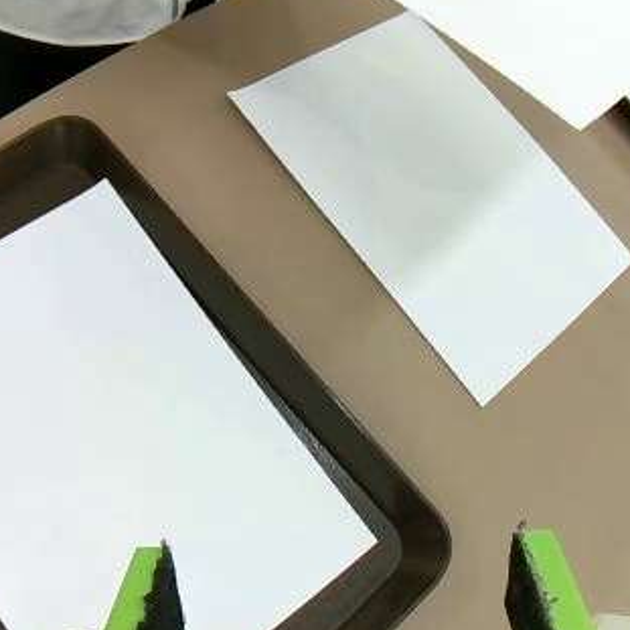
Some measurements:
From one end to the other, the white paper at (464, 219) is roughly 291 millimetres.
